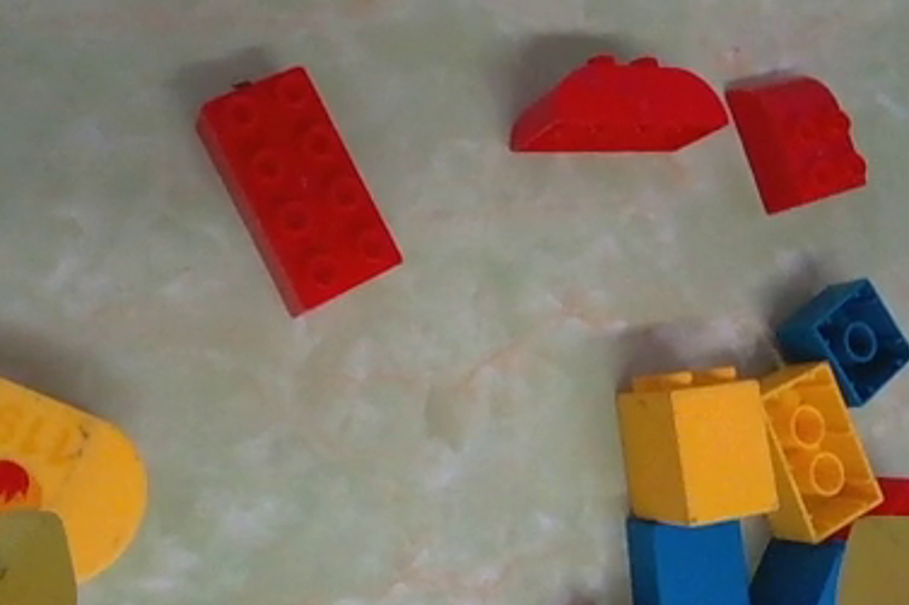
### If the red arched brick at pixel column 620, row 109 tows the smaller red brick at pixel column 796, row 138 behind it, which way is the pair heading in the image, right or left?
Left

### If the red arched brick at pixel column 620, row 109 were turned to face the smaller red brick at pixel column 796, row 138, would it be facing to the left or right in the photo?
Right

